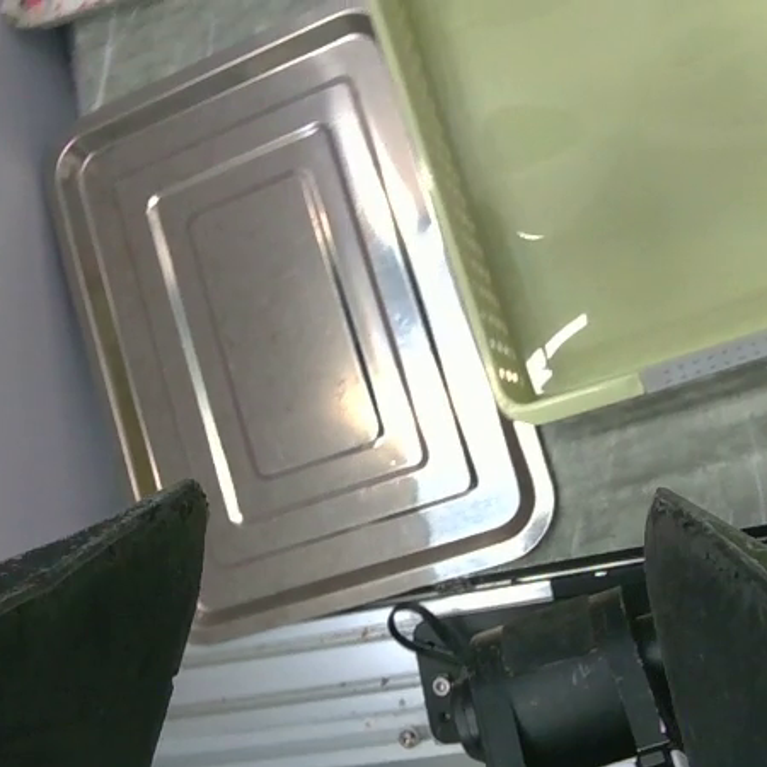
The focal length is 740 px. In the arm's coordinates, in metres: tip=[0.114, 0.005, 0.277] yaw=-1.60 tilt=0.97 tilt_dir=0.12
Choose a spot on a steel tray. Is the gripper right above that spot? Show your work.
Steel tray: pixel (280, 341)
Going straight down, the gripper lands at: (545, 477)
Offset right in the image ≈ -0.162 m
Offset up in the image ≈ 0.079 m
Image right, in the arm's axes = (cos(yaw), sin(yaw)) = (cos(-1.60), sin(-1.60)) = (-0.029, -1.000)
Image up, in the arm's axes = (-sin(yaw), cos(yaw)) = (1.000, -0.029)
Move = offset right · image right + offset up · image up = -0.162 · (-0.029, -1.000) + 0.079 · (1.000, -0.029) = (0.084, 0.160) m
Target = tip + move = (0.114, 0.005) + (0.084, 0.160) = (0.198, 0.165) m
Length of the move = √(0.084² + 0.160²) = 0.181 m
Lined up (within 0.02 m)? 0.181 ≥ 0.02, so no
